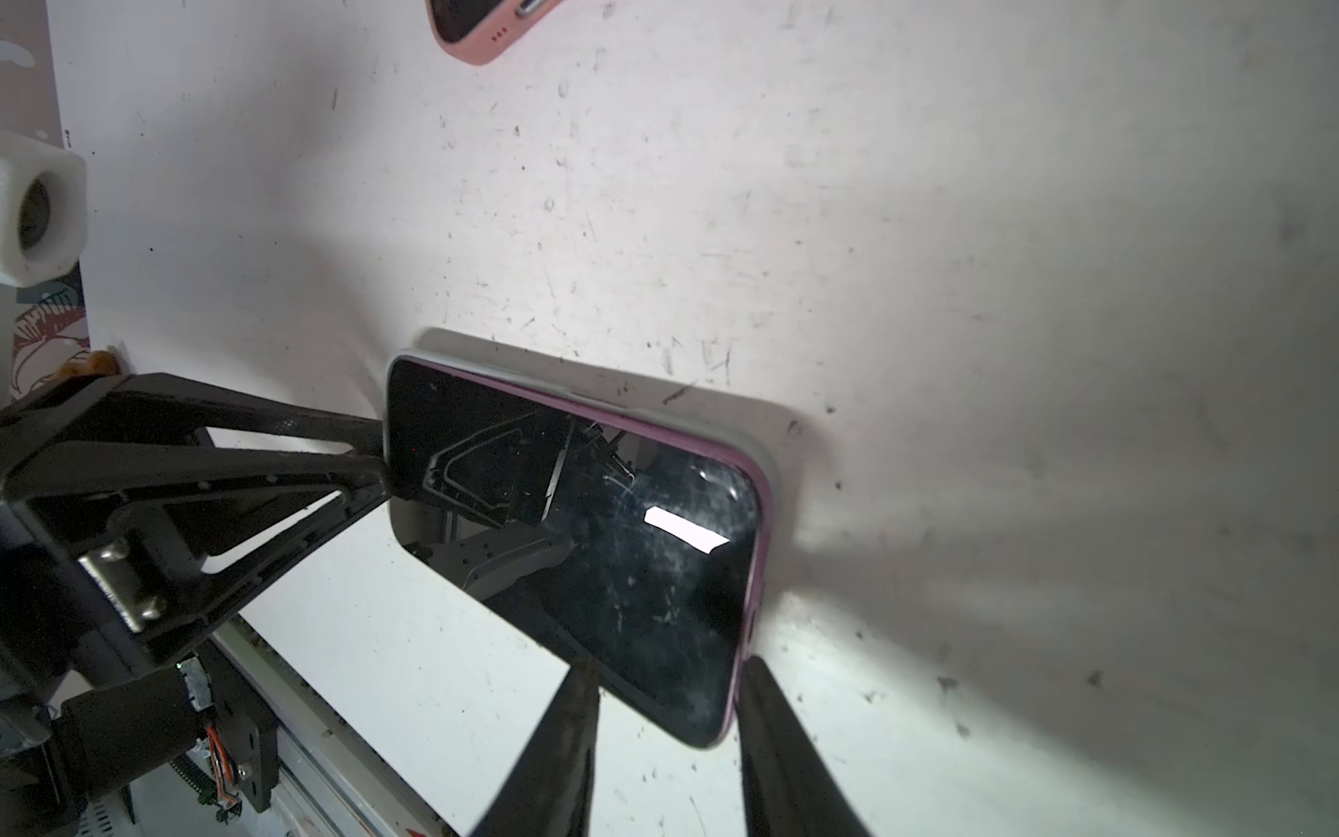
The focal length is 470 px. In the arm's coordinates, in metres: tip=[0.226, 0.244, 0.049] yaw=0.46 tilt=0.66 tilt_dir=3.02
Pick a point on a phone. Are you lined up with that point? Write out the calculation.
Phone: pixel (579, 523)
Going straight down, the gripper lands at: (718, 620)
Gap right in the image ≈ -0.041 m
Gap up in the image ≈ 0.016 m
Image right, in the arm's axes = (cos(yaw), sin(yaw)) = (cos(0.46), sin(0.46)) = (0.896, 0.444)
Image up, in the arm's axes = (-sin(yaw), cos(yaw)) = (-0.444, 0.896)
Move = gap right × image right + gap up × image up = -0.041 × (0.896, 0.444) + 0.016 × (-0.444, 0.896) = (-0.044, -0.004) m
Target = tip + move = (0.226, 0.244) + (-0.044, -0.004) = (0.182, 0.240) m
Distance to move = √((-0.044)² + (-0.004)²) = 0.044 m
Lined up (within 0.02 m)? 0.044 ≥ 0.02, so no
